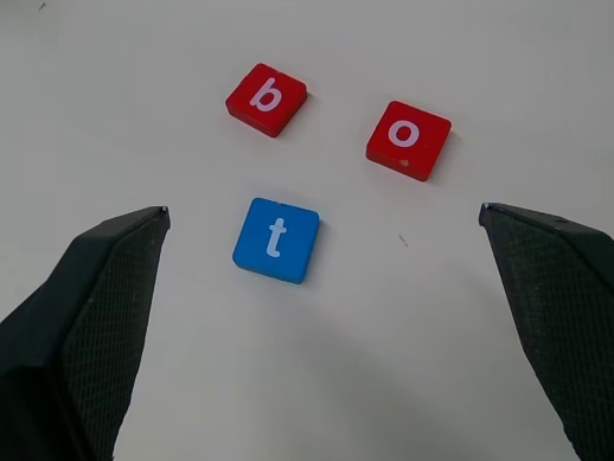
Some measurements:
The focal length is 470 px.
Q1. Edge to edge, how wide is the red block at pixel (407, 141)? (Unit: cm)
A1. About 2.9 centimeters across.

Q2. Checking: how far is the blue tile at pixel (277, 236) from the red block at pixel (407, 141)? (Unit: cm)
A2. Around 7.1 centimeters, point to point.

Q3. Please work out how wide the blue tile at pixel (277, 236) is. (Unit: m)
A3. Close to 0.030 meters.

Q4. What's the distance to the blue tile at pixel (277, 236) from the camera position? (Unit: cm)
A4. About 19.4 centimeters.

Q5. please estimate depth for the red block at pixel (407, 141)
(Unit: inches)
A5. Maybe 8.1 inches.

